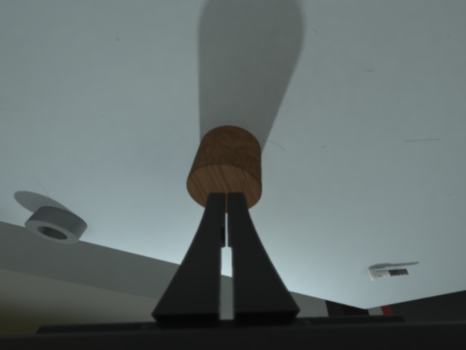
### Is the tool tip left of the bolt?
A: Yes B: No
A: Yes

### Okay so which is closer to the fingers, the cylinder or the roll of tape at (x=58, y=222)?
A: the roll of tape B: the cylinder
B: the cylinder

### fingertips to point (x=443, y=6) under 91 mm?
A: No B: Yes
A: No

### Please find the distance between point (x=328, y=67) and the gripper's fingertips.
A: 87 mm B: 55 mm C: 136 mm
A: 87 mm

### How far apart sideways are the gripper tips and point (x=445, y=157), and in what direction?
A: right 147 mm B: left 147 mm
A: right 147 mm

### How far does the arm still need to advance before the fingertips are even with the bolt?
A: 40 mm B: 28 mm
A: 40 mm

### Advance the TCP 20 mm along its approach direction: would it remain short of point (x=445, y=157)?
A: Yes B: No
A: Yes

